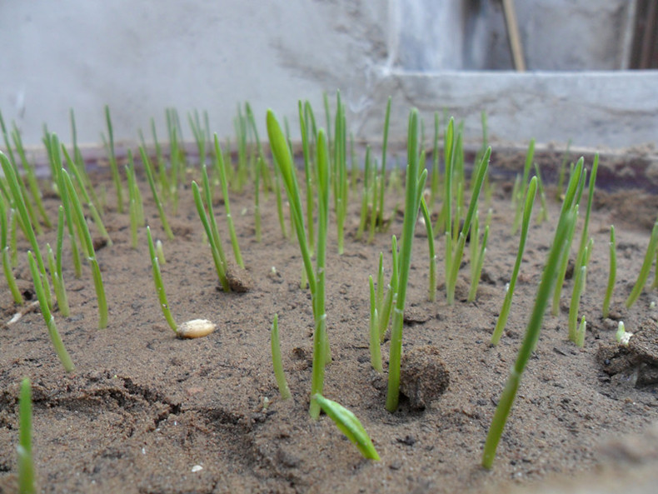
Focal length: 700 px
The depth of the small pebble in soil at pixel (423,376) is 15 centimetres.
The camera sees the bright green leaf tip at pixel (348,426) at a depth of 13 centimetres.
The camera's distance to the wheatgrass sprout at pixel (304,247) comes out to 13 centimetres.
